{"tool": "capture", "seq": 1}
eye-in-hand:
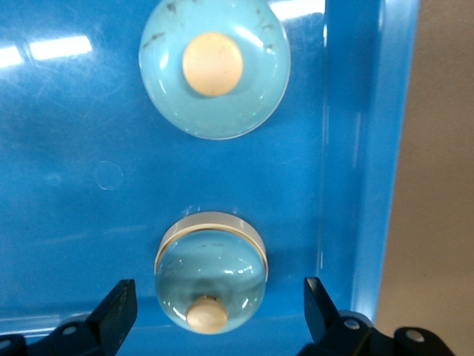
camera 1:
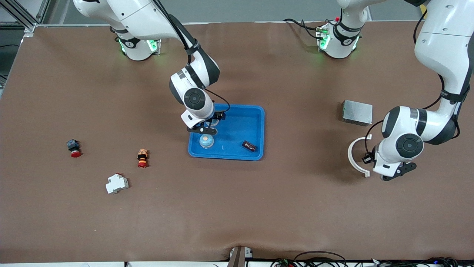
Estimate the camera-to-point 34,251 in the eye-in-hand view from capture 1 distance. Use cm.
Roughly 16.5 cm from the viewpoint.
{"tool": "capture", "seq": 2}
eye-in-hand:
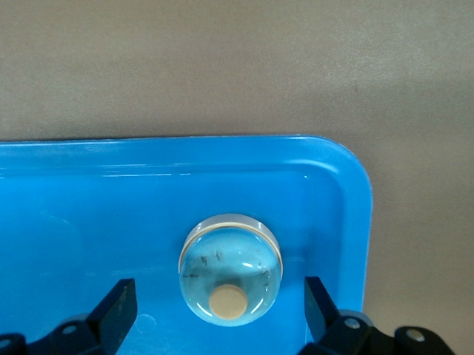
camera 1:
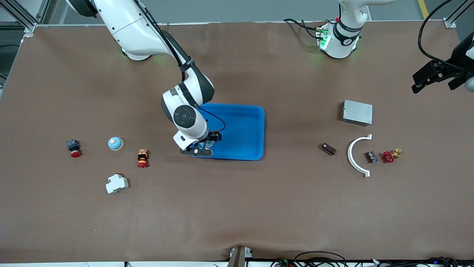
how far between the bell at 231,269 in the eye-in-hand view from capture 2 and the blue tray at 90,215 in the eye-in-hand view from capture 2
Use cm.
Around 9.9 cm, point to point.
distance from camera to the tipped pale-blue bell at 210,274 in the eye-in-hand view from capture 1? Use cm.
About 13.4 cm from the camera.
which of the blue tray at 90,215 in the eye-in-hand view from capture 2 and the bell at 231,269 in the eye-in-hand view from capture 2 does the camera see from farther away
The blue tray is deeper.
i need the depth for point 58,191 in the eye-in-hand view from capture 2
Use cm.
It's roughly 17.7 cm from the lens.
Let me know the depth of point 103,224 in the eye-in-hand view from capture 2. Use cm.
Point 103,224 in the eye-in-hand view from capture 2 sits about 18.2 cm away.
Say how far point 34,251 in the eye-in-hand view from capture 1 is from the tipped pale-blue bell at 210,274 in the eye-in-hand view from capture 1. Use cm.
It comes to 11.1 cm.
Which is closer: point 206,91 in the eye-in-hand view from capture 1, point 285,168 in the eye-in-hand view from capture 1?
Point 206,91 in the eye-in-hand view from capture 1 sits closer.
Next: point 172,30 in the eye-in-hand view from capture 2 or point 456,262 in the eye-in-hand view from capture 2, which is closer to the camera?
Pretty sure it's point 172,30 in the eye-in-hand view from capture 2.
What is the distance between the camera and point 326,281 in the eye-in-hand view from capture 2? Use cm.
About 16.8 cm.
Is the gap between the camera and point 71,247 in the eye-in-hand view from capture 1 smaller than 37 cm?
Yep.
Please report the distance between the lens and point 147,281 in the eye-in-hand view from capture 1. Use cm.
Depth: 17.6 cm.
